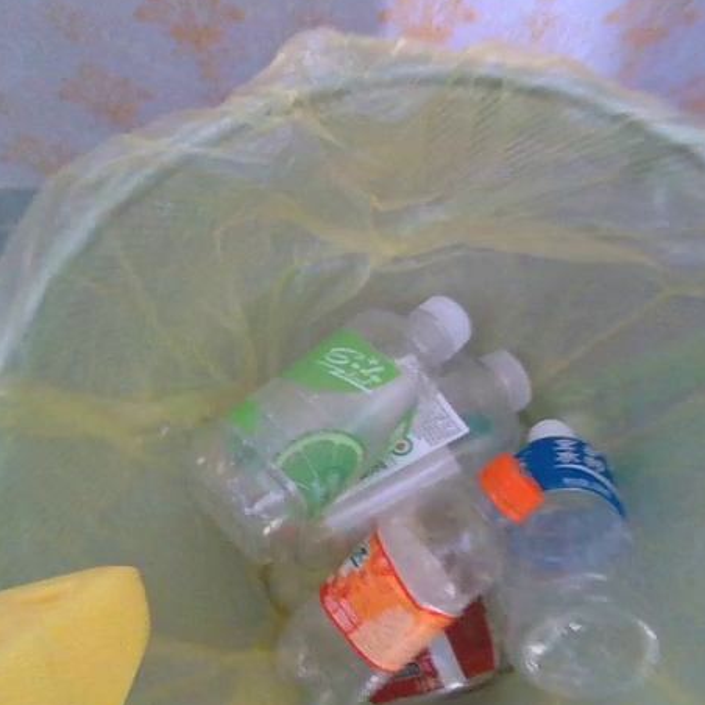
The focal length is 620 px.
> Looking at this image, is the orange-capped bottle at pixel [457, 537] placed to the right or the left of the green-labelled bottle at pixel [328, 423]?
right
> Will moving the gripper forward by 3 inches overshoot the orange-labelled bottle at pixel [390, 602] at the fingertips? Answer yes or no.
no
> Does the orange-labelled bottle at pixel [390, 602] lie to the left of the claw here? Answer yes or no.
yes
